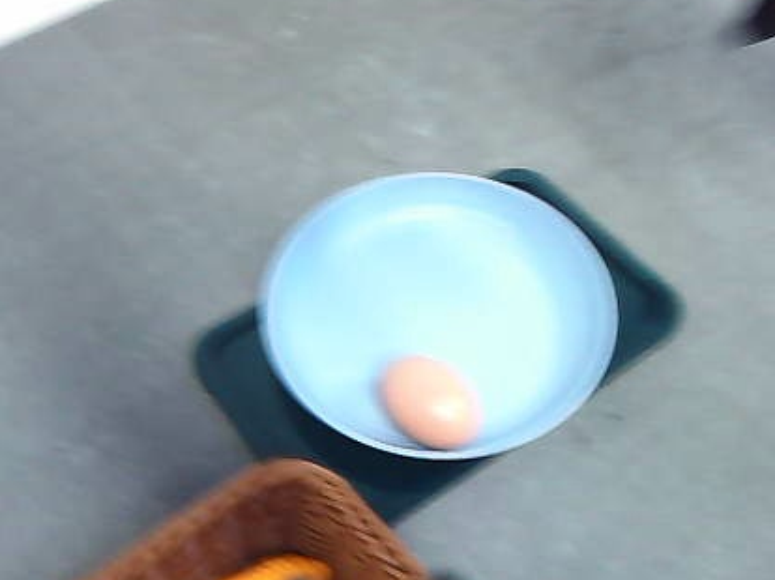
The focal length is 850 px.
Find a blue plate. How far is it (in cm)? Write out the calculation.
Location: (452, 268)
Edge pixels: (261, 316), (616, 316)
Apparent size = 616 − 261 = 355 px
Actual size ≈ 20.9 cm
Distance = focal length × actual size ÷ apparent size = 850 × 20.9 ÷ 355 = 50.0 cm
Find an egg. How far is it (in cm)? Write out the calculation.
Location: (429, 401)
Edge pixels: (392, 363), (470, 441)
Apparent size = √((470 − 392)² + (441 − 363)²) = 110 px
Actual size ≈ 6.3 cm
Distance = focal length × actual size ÷ apparent size = 850 × 6.3 ÷ 110 = 48.7 cm
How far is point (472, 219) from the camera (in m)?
0.558
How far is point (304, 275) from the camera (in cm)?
52.8
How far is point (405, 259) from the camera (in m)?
0.549
